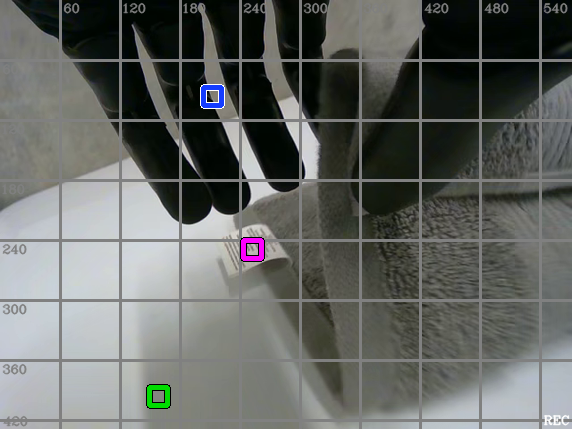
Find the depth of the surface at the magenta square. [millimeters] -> approximately 253 mm
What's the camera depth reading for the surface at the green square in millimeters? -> approximately 176 mm
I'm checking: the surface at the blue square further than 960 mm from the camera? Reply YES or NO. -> NO
